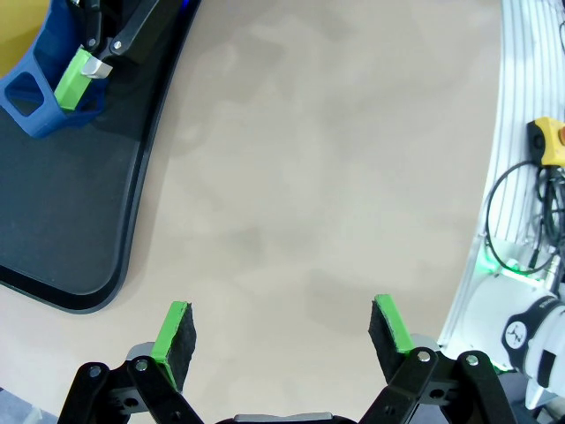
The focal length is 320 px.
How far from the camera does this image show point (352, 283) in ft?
0.898

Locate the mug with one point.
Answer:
[35,88]

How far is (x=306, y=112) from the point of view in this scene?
0.252 m

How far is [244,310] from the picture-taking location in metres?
0.264

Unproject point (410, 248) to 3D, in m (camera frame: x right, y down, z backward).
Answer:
(0.119, 0.028, -0.277)

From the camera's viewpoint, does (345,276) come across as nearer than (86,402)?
No

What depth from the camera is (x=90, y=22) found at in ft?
0.443

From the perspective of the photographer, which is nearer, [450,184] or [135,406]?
[135,406]

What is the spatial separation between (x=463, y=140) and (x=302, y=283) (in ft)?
0.682

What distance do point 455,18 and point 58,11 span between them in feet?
1.161

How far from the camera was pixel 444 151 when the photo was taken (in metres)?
0.271

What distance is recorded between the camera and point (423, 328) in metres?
0.290

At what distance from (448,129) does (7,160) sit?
0.423 m

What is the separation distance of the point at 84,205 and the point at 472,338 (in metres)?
0.552

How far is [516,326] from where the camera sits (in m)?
0.335

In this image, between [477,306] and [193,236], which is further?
[477,306]

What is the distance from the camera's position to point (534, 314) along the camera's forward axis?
12.52 inches

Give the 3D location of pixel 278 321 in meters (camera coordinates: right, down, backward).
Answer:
(-0.002, 0.091, -0.269)
